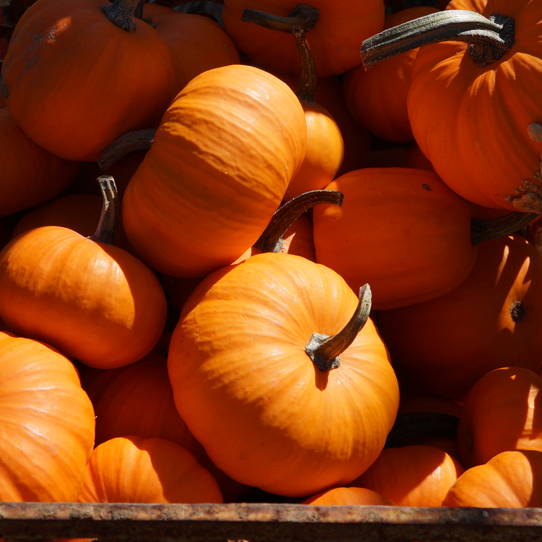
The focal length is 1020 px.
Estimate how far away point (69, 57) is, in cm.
46.2
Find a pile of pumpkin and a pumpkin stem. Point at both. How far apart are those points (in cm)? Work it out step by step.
Pile of pumpkin: at (262, 242), depth ≈ 47.0 cm
Pumpkin stem: at (441, 31), depth ≈ 43.0 cm
Offset in the image plane ≈ 12.0 cm
Depth offset = 47.0 - 43.0 = 4.0 cm
Straight-line distance = √(offset in the image plane² + depth offset²) = √(12.0² + 4.0²) = 12.6 cm
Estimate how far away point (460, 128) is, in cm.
44.5
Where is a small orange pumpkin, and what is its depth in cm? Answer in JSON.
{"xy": [509, 416], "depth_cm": 42.6}
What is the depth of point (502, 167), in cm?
43.5
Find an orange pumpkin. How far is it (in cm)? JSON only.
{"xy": [535, 78], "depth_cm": 42.5}
